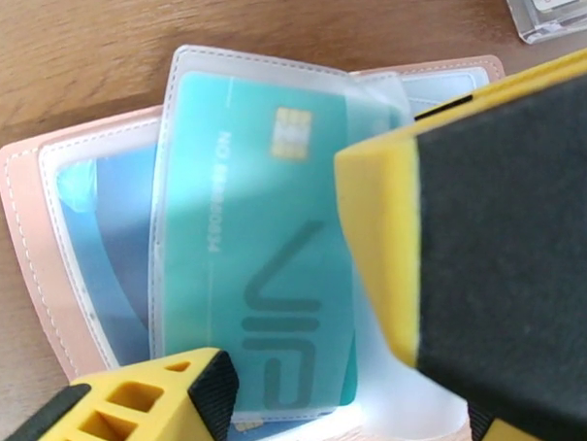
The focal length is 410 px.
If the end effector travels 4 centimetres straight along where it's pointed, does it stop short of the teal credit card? No
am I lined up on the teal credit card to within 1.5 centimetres No
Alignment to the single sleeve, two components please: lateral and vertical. Roughly 3.8 centimetres to the left and 6.2 centimetres up.
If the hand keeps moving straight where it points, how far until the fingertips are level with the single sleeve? 3.6 centimetres ahead.
